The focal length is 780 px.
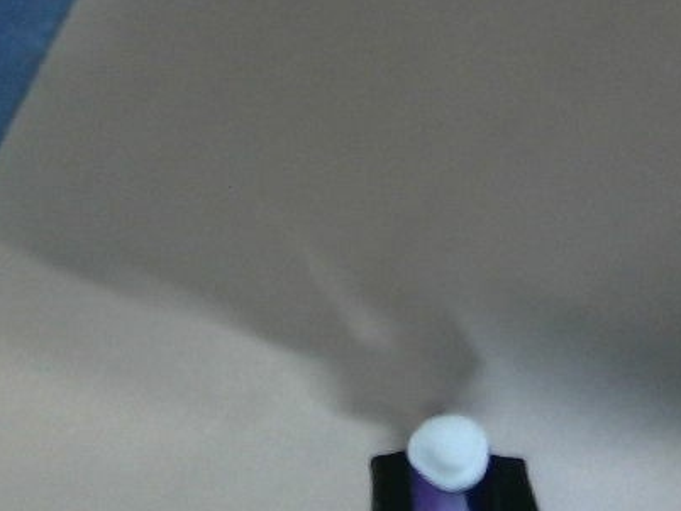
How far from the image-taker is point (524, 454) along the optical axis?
0.582 ft

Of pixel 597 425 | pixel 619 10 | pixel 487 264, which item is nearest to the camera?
pixel 619 10

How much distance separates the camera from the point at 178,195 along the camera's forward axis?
133 mm

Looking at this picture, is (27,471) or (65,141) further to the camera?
(27,471)

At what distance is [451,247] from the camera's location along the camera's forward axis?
14.0cm

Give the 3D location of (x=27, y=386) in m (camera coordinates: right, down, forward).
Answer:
(-0.062, 0.026, 0.162)

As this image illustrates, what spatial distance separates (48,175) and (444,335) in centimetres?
7.7

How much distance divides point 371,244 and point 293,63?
0.04 meters

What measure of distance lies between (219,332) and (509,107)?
7.0cm

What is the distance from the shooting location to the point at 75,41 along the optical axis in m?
0.12

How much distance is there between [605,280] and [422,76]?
0.183ft

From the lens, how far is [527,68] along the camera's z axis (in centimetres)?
11.8

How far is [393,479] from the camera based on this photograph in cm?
14.8

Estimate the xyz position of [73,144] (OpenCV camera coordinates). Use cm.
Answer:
(-4.2, -1.8, 12.7)

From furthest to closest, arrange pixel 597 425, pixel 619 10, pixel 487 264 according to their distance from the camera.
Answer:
pixel 597 425 → pixel 487 264 → pixel 619 10

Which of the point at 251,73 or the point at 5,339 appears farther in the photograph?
the point at 5,339

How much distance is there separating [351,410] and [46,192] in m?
0.07

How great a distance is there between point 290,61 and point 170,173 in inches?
1.13

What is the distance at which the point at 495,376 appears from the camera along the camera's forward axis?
0.16 metres

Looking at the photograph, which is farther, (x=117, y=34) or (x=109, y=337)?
(x=109, y=337)

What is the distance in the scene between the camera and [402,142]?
0.415 ft

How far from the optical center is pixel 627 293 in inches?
5.80

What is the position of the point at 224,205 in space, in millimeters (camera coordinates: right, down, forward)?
(-20, -9, 134)
